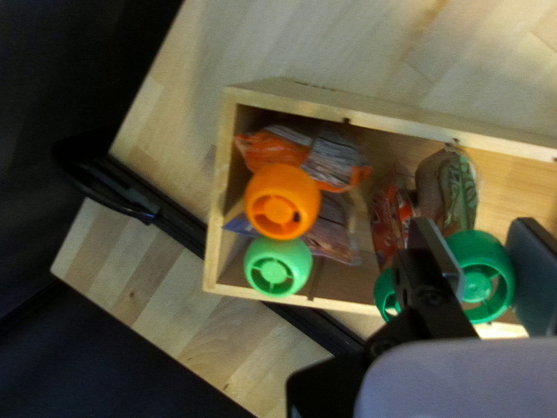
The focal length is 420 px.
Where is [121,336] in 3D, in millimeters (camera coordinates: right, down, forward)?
(-292, 238, 799)

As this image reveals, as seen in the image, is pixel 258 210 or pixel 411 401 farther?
pixel 258 210

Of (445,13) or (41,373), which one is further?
(41,373)

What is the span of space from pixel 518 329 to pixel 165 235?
0.300 metres

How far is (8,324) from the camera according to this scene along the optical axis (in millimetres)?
713

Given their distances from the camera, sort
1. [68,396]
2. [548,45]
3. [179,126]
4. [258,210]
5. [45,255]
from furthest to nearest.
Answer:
[45,255] → [68,396] → [179,126] → [548,45] → [258,210]

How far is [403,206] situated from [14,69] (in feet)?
1.343

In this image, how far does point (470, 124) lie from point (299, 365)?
0.899ft

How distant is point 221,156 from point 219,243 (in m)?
0.054

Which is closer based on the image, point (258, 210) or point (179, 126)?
point (258, 210)

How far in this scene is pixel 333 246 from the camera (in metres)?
0.242

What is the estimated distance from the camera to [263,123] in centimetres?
26.0

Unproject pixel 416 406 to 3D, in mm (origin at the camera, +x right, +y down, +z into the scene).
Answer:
(23, 33, 68)

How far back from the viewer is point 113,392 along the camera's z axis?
28.00 inches

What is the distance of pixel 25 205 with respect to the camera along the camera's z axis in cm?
58.0

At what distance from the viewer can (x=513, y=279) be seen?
144 millimetres

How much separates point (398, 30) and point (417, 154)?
0.089 meters

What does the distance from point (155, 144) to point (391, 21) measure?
21.4 centimetres

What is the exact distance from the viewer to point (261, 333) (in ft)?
1.346

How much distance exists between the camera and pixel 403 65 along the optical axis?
0.303 metres

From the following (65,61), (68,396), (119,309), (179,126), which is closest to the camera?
(179,126)

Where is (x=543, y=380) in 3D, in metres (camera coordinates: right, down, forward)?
(0.046, 0.030, 0.069)

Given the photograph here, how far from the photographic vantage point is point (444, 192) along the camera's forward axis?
200 millimetres
